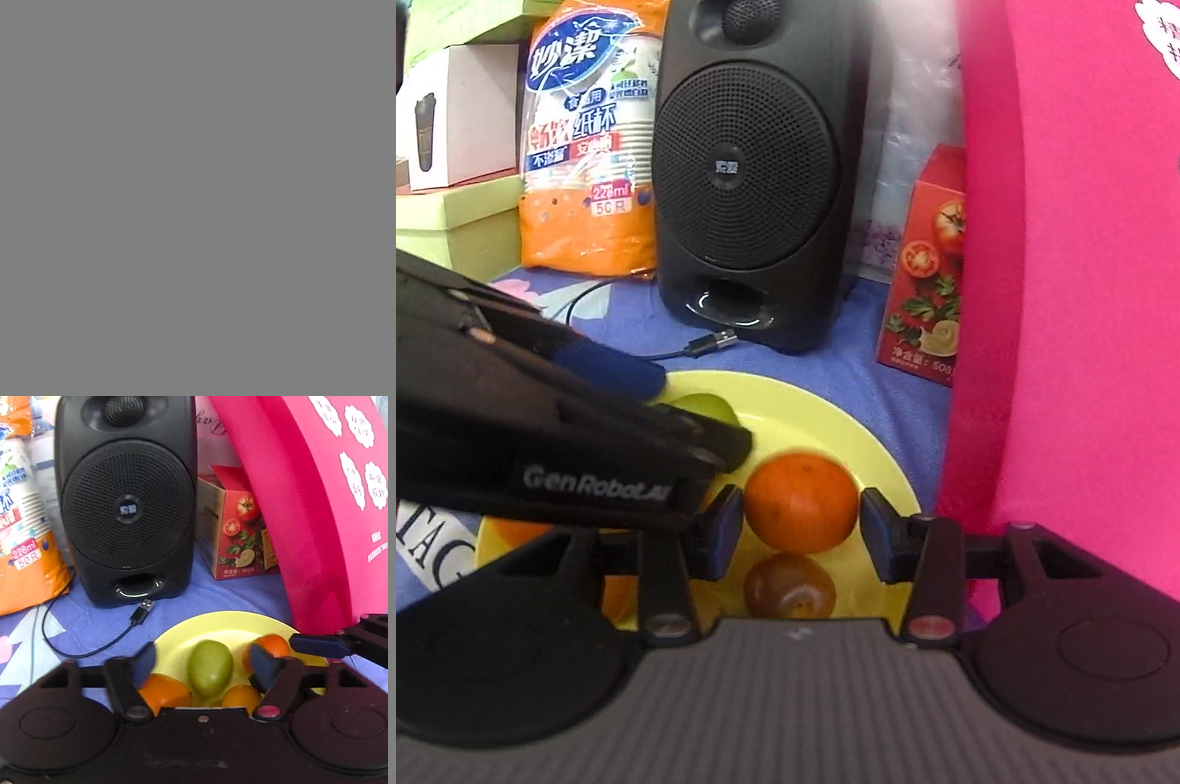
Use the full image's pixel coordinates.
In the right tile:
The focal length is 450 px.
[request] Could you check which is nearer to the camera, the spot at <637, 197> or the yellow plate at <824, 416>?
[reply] yellow plate at <824, 416>
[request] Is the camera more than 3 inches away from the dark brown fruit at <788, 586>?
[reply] Yes.
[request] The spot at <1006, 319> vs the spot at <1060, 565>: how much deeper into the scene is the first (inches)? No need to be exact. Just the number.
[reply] 2
